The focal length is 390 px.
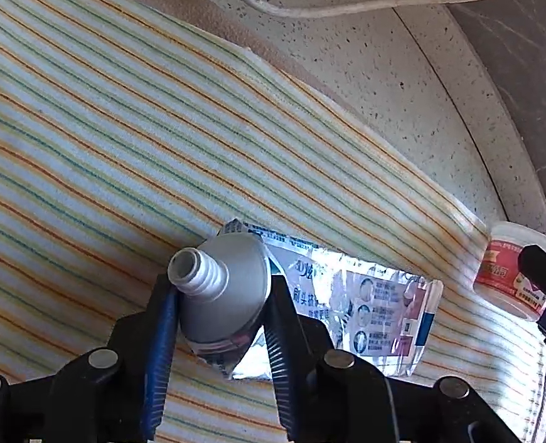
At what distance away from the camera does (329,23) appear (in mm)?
264

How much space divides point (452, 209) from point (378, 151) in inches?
2.95

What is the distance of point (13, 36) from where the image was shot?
11.9 cm

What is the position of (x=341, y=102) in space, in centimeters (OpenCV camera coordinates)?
(4.0, -6.6, 21.0)

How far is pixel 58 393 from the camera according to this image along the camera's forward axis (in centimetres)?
6.2

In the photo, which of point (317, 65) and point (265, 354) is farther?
point (317, 65)

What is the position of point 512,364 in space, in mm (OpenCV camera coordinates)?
(199, 119, 257)

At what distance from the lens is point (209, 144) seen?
162mm

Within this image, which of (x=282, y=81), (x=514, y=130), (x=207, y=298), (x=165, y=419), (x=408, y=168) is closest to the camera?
(x=207, y=298)

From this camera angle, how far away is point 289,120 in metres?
0.189

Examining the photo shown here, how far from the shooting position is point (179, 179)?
0.151 m

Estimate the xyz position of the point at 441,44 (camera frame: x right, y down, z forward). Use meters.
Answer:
(0.167, -0.163, 0.318)

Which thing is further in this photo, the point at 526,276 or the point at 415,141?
the point at 415,141

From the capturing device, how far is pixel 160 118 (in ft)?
0.499

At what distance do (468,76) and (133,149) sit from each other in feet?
1.038

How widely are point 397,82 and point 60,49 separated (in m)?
0.254

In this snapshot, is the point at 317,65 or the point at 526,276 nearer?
the point at 526,276

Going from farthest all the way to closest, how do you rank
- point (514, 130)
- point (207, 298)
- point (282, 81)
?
point (514, 130), point (282, 81), point (207, 298)

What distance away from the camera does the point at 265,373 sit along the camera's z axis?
12.5 cm

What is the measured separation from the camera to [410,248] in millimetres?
221

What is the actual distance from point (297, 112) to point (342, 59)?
0.098 m

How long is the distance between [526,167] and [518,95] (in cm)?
6.8

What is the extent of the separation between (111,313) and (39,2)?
0.137m
